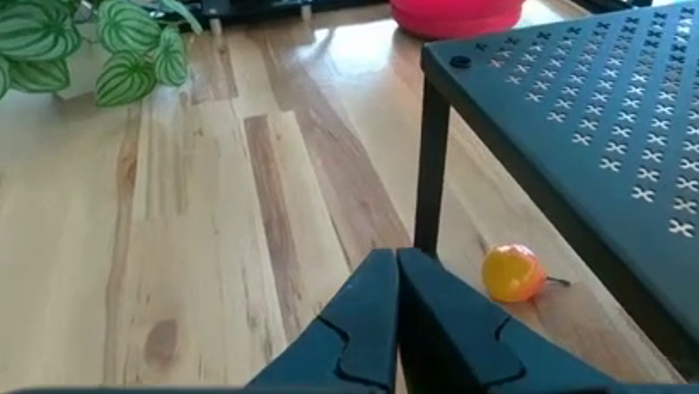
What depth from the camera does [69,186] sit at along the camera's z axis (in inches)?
16.43

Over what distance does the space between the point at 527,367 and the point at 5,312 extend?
34.5 centimetres

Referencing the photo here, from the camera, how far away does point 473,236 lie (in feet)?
1.15

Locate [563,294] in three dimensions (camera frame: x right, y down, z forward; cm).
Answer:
(11.9, 5.4, 31.0)

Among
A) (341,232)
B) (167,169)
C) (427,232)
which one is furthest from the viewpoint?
(167,169)

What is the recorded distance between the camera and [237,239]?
0.36m

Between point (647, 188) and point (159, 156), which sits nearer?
point (647, 188)

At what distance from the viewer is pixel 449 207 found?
14.68 inches

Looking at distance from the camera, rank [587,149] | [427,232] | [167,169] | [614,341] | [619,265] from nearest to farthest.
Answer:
[619,265]
[587,149]
[614,341]
[427,232]
[167,169]

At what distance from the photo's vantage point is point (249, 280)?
333 mm

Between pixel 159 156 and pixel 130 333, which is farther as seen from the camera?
pixel 159 156

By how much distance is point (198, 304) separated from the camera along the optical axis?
0.32 metres

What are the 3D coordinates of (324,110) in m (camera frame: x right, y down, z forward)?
(-0.022, -0.077, 0.485)

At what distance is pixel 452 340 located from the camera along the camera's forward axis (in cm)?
6.9

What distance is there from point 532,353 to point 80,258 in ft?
1.15

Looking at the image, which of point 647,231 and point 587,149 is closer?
point 647,231

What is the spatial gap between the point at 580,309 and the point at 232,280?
0.20 metres

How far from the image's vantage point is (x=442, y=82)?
23.9cm

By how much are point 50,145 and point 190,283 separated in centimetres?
22.6

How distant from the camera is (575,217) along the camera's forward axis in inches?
6.33

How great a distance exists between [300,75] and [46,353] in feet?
1.09

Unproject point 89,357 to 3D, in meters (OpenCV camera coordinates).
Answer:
(-0.139, 0.085, 0.297)

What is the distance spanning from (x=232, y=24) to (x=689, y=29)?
0.51 m
